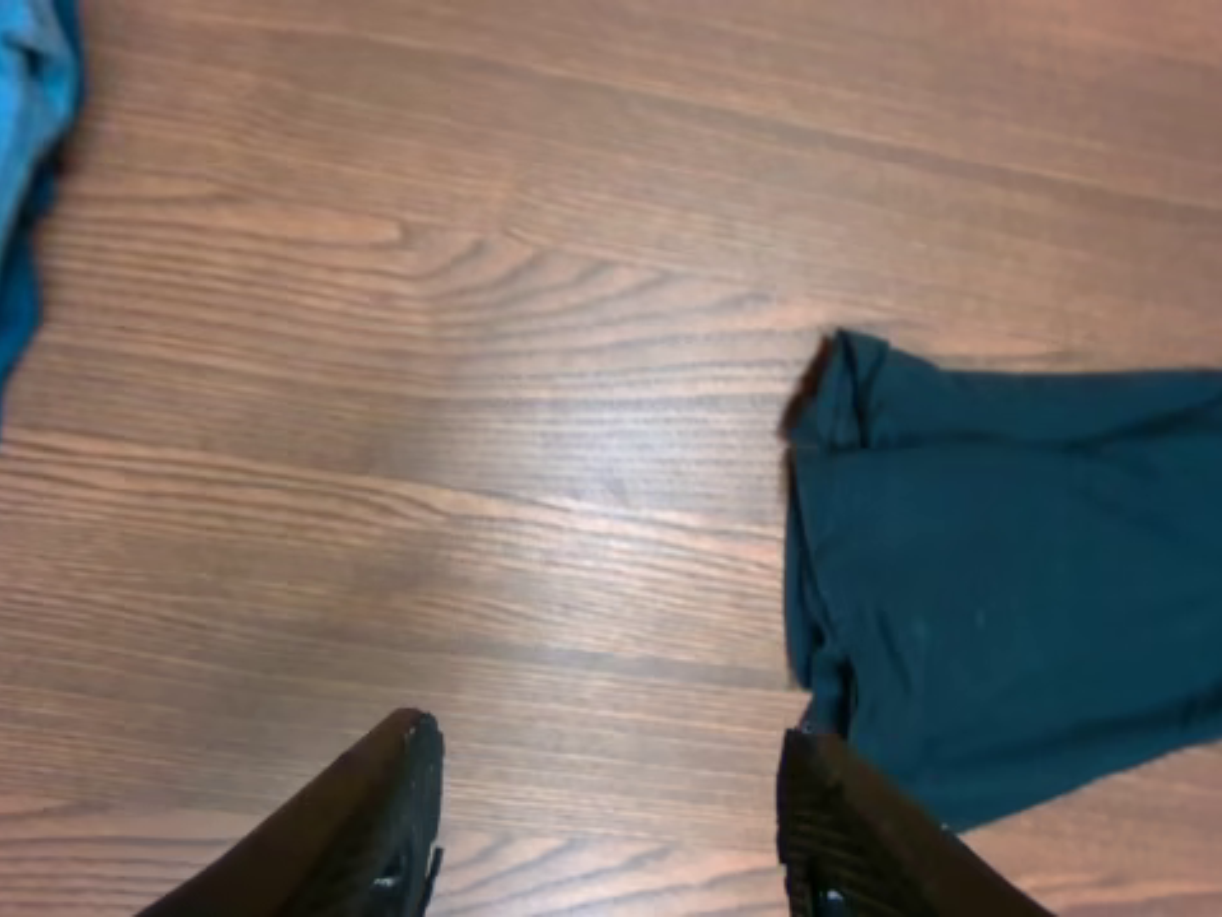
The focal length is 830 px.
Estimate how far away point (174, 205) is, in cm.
38.4
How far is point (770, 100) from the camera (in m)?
0.432
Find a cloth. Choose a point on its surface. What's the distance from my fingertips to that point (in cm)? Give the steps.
Where the fingertips would meet: pixel (608, 753), depth ≈ 9.5 cm
Cloth: pixel (1080, 584), depth ≈ 43.9 cm
Forward = object depth - fingertip depth = 43.9 - 9.5 = 34.4 cm
Right of the fingertips ≈ 24.9 cm
Down from the fingertips ≈ 3.3 cm
Straight-line distance = √(forward² + right² + down²) = √(34.4² + 24.9² + 3.3²) = 42.6 cm
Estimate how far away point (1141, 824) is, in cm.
45.4
